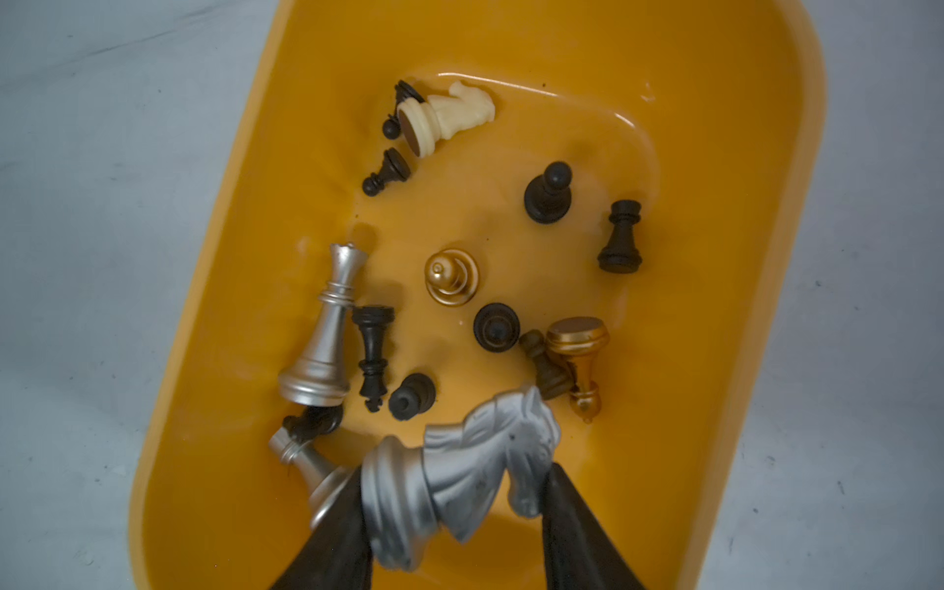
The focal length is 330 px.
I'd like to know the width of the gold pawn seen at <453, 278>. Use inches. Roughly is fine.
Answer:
1 in
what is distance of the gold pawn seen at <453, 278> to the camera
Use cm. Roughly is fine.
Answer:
14 cm
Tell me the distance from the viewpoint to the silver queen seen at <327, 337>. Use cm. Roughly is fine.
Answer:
15 cm
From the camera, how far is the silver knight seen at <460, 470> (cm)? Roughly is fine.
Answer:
8 cm
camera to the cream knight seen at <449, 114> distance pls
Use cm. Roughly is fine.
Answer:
15 cm
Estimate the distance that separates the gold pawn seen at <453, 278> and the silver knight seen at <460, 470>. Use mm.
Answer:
78 mm
